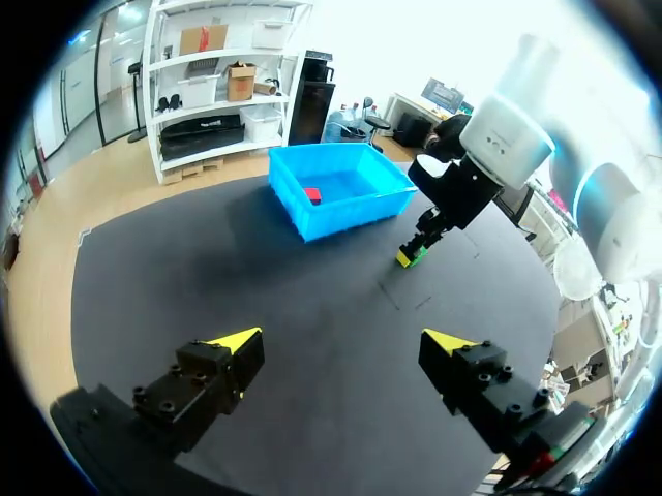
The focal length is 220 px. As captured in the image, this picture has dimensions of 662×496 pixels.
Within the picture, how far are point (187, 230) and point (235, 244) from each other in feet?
0.289

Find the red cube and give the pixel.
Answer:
(311,193)

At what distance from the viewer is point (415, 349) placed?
0.838 ft

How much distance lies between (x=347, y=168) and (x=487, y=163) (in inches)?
13.05

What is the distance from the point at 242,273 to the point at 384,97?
2.722 metres

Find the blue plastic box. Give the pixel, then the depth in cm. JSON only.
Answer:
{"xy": [358, 206], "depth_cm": 31.4}

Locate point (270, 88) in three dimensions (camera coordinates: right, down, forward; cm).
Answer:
(-53.2, -124.3, 123.4)

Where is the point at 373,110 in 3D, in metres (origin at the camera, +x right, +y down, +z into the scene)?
(0.377, -1.640, 2.093)

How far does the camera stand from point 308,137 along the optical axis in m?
1.891

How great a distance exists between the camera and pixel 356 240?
0.346 metres

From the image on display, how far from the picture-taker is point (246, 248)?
0.933 feet

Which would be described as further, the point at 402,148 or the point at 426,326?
the point at 402,148

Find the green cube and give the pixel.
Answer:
[420,255]

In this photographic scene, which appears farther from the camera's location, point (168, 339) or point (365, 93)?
point (365, 93)

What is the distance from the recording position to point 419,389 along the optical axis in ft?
0.727

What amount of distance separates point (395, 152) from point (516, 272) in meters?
2.288

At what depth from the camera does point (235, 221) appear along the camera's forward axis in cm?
30.7

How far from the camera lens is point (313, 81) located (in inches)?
57.13

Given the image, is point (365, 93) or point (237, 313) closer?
point (237, 313)

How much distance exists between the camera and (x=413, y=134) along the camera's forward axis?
245.6cm
